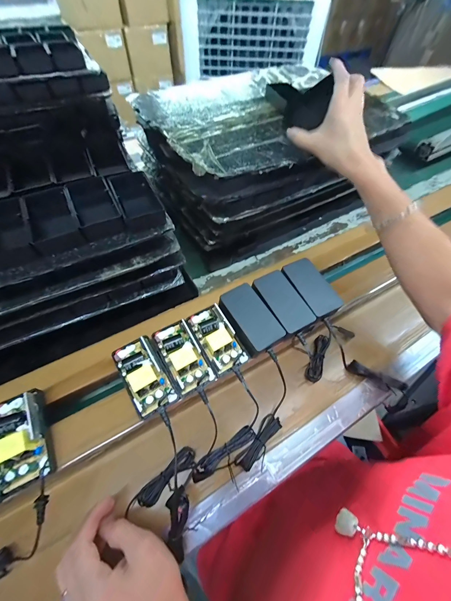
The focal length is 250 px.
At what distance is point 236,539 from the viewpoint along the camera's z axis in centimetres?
39.8

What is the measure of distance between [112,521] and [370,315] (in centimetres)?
61.7

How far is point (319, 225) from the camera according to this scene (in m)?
0.59

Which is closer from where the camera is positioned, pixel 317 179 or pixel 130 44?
pixel 317 179

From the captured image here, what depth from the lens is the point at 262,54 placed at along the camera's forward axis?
3.309ft

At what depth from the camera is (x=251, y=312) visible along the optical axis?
13.16 inches

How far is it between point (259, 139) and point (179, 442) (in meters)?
0.48

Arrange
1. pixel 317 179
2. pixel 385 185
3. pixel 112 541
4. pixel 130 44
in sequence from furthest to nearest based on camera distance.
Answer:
pixel 130 44
pixel 317 179
pixel 385 185
pixel 112 541

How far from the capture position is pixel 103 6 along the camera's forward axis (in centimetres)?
135.8

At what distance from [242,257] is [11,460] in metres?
0.44

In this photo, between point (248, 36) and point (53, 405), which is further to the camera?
point (248, 36)

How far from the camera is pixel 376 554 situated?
0.638 feet

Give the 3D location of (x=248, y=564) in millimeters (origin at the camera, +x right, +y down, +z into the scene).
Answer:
(31, 358, 335)

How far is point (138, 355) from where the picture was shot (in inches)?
12.05

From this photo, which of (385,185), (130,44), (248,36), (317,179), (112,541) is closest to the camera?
(112,541)

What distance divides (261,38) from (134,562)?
1.49 m

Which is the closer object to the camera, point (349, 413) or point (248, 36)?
point (349, 413)

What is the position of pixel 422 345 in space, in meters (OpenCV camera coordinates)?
(0.319, 0.073, 0.399)

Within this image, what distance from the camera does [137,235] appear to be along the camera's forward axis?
30.8 cm

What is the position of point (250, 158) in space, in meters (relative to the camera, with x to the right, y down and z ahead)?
(0.038, -0.217, 0.377)

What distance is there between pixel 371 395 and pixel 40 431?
1.370ft

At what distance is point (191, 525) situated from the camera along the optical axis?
0.27m

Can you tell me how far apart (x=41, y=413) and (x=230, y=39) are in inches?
53.99
